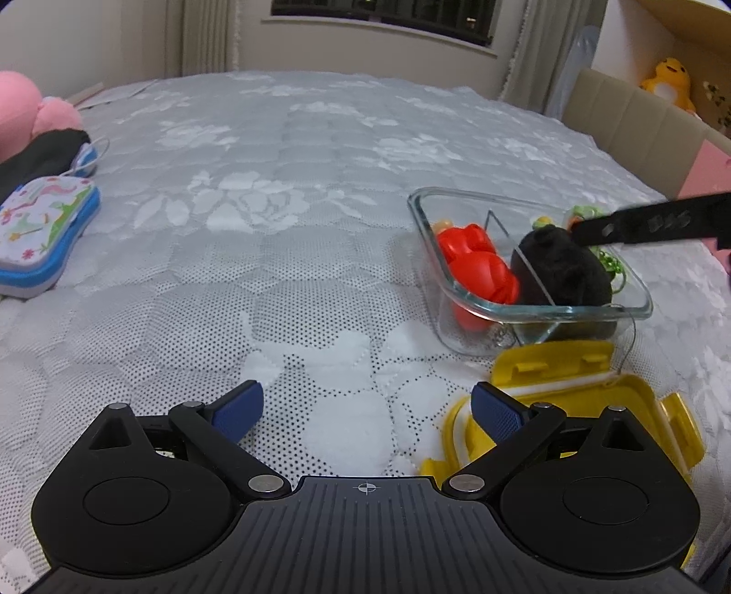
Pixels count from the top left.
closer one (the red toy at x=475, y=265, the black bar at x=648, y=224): black bar
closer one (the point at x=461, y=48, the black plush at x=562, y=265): black plush at x=562, y=265
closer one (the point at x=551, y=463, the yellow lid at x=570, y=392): point at x=551, y=463
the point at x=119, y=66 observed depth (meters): 0.851
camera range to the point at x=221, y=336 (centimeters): 19.2
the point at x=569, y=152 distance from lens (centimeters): 72.5
